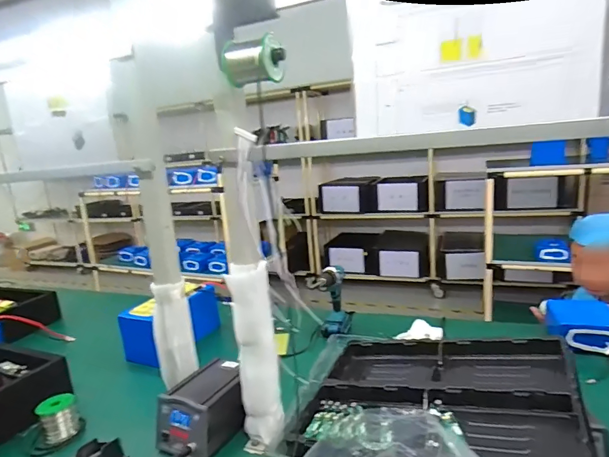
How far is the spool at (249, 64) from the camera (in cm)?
60.4
